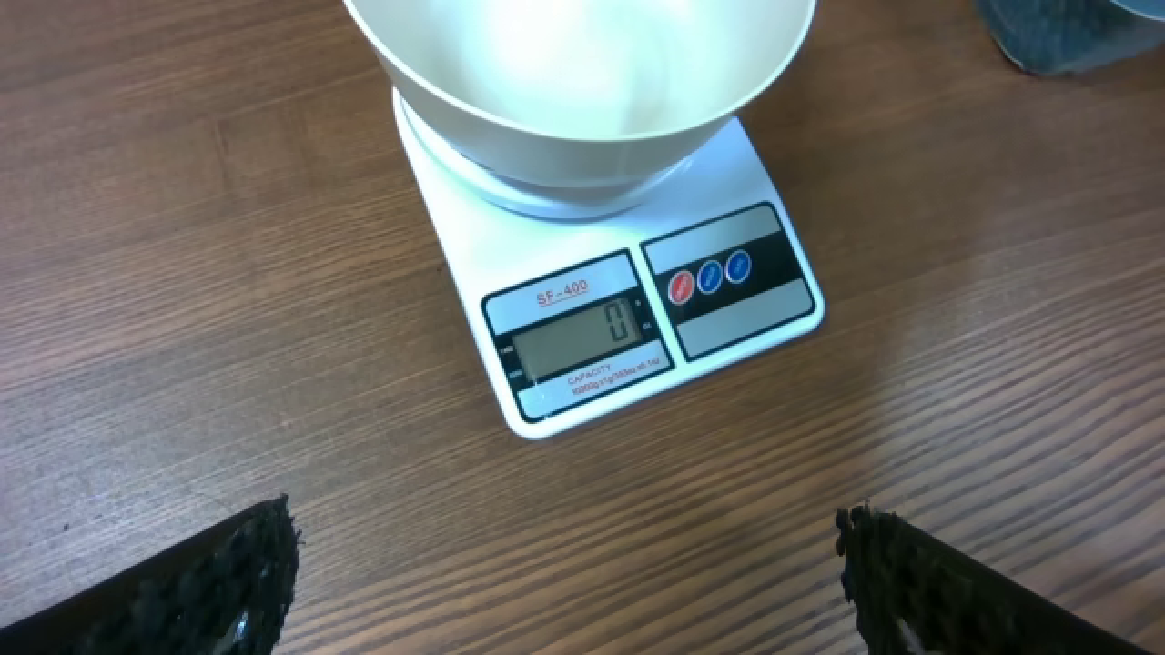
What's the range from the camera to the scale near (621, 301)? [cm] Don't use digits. twenty-five centimetres
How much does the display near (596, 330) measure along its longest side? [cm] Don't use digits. five centimetres
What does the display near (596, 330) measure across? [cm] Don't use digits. two centimetres
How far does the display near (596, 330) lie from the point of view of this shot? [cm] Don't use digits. twenty-five centimetres
